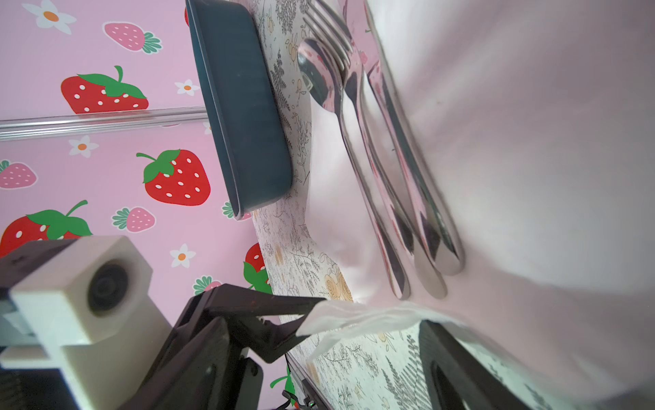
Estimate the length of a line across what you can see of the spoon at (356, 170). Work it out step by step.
Physical size ≈ 16.0 cm
Edge pixels: (307, 38), (404, 298)
Apparent size = √((404 − 307)² + (298 − 38)²) = 278 px
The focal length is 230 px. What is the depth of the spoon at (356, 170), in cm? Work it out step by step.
Distance from the camera = focal length × physical size ÷ apparent size = 230 × 16.0 ÷ 278 = 13.2 cm
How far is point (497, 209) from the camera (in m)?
0.081
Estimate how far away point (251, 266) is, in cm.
71.3
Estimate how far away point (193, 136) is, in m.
0.753
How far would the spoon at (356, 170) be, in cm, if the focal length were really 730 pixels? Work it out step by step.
Distance from the camera = focal length × physical size ÷ apparent size = 730 × 16.0 ÷ 278 = 42.0 cm
